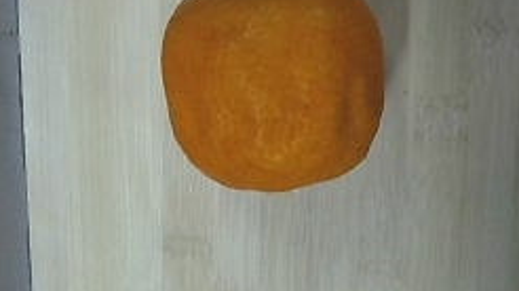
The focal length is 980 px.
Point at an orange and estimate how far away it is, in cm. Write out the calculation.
Pixel: (273, 53)
Endpoints: (165, 82), (382, 82)
Apparent span = 382 - 165 = 217 px
Physical span ≈ 7.1 cm
Distance from the camera = focal length × physical span / apparent span = 980 × 7.1 / 217 = 32.1 cm
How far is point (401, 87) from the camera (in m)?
0.371
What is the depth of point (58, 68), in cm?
37.6
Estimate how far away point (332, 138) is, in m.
0.309
